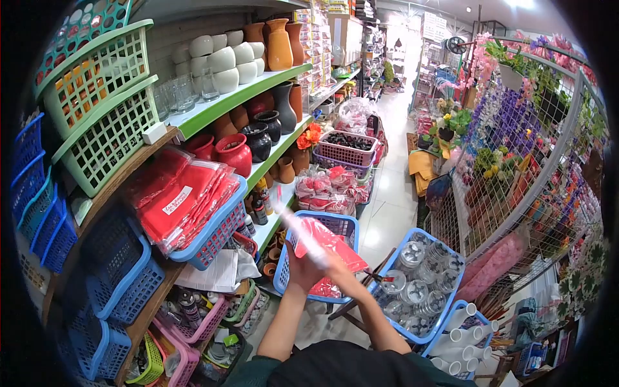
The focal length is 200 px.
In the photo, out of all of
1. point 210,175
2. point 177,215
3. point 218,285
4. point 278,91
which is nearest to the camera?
point 177,215

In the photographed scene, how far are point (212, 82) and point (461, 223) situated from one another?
1.456 meters

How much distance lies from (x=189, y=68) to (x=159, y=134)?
45.1cm

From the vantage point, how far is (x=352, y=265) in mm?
474

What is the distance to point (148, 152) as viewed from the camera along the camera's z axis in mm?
299

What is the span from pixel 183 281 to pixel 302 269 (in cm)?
54.5

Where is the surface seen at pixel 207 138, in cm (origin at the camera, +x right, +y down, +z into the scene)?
(-41.7, -21.1, 67.5)

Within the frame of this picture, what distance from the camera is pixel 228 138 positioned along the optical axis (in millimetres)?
702

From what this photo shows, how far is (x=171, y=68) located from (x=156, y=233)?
2.365ft

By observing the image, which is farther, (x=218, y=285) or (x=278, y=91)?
(x=278, y=91)

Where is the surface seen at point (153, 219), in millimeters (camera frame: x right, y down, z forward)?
(-402, 70, 371)

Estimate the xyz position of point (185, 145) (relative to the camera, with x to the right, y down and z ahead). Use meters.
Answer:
(-0.497, -0.179, 0.629)

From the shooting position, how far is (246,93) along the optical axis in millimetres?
600

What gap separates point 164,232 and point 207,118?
1.114 feet

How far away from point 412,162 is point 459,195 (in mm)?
1095

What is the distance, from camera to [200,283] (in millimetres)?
609

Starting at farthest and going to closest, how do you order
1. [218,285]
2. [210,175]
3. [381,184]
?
[381,184] → [218,285] → [210,175]

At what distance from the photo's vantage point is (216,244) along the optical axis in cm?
49.5

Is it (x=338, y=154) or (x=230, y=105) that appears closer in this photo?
(x=230, y=105)

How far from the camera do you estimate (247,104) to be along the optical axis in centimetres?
84.7

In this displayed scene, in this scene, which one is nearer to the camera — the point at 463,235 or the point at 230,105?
the point at 230,105

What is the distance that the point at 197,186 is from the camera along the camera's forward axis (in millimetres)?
450

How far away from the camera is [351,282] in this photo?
0.361m
